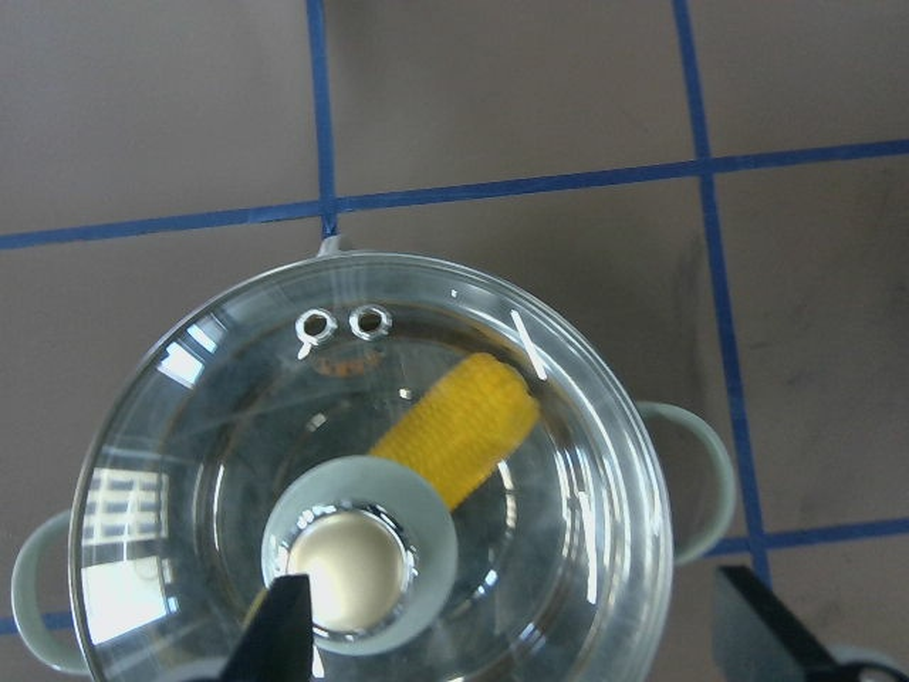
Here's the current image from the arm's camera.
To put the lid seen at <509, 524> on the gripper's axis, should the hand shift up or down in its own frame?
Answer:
You'd move down.
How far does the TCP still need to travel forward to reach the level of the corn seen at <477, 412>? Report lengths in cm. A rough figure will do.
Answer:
Around 15 centimetres to go.
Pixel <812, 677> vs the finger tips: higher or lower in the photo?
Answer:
In the photo, pixel <812, 677> appears lower than the finger tips.
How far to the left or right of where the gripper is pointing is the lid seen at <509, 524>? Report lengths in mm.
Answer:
15 millimetres right, more or less.
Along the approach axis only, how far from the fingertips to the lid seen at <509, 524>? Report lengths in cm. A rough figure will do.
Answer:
I'd say 19 centimetres.
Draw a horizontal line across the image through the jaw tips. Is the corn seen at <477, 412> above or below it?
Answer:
In the image, the corn seen at <477, 412> is above the jaw tips.
